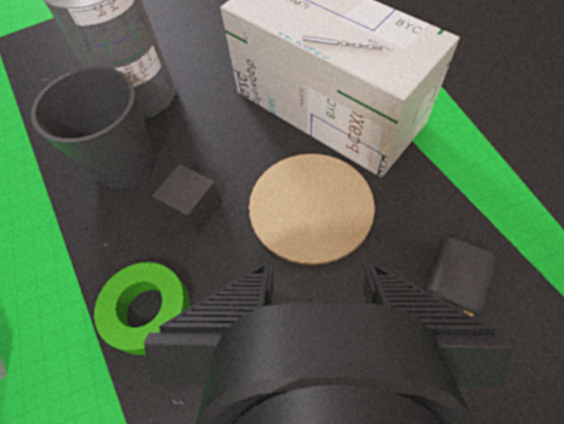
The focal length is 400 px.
Find the depth of the cube @ [188, 198]. Give it in centimetres. Roughly is fine.
30 cm
Tell me the distance from the camera to the box @ [339, 78]. Give it in centimetres. Roughly is fine.
28 cm
So how far away from us is the spot at pixel [249, 125] in this picture in centimetres? Roughly is fine.
37 cm
Say which is more distant from the camera: the coaster @ [312, 209] or the spot at pixel [508, 27].
the spot at pixel [508, 27]
How far away does the cup @ [90, 113] sit from the point where this was shot in centimetres? Roughly is fine.
33 cm
